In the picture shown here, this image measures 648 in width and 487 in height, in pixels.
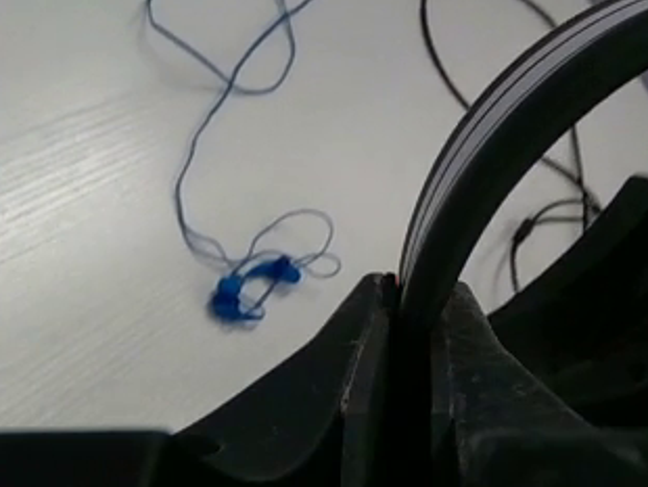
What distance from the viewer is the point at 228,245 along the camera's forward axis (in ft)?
1.654

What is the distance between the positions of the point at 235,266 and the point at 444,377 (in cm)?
41.2

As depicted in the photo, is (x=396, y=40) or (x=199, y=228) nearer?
(x=199, y=228)

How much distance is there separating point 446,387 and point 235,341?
15.79 inches

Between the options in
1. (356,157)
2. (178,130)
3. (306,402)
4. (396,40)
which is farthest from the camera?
(396,40)

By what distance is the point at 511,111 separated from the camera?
4.35 inches

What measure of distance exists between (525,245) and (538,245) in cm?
1.4

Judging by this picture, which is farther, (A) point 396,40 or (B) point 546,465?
(A) point 396,40

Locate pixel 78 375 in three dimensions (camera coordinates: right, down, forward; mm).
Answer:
(-122, 66, 438)

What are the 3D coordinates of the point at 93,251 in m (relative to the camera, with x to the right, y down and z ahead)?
(-0.122, 0.004, 0.462)

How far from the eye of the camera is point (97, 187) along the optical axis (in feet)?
1.558

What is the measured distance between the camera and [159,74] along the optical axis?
519mm

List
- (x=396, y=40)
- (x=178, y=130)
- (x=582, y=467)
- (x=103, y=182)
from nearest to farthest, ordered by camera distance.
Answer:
(x=582, y=467) → (x=103, y=182) → (x=178, y=130) → (x=396, y=40)

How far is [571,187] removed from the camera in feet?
2.260

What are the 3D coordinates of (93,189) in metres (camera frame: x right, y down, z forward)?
(-0.126, -0.031, 0.474)

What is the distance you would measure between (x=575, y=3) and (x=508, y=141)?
2.447ft

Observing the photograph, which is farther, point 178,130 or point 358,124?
point 358,124

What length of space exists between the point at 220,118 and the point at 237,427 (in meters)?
0.461

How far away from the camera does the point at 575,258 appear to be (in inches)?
12.54

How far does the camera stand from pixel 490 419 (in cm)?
8.1

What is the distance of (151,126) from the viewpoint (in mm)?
504

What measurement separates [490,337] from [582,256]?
0.222 m

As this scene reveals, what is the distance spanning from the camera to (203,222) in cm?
50.0
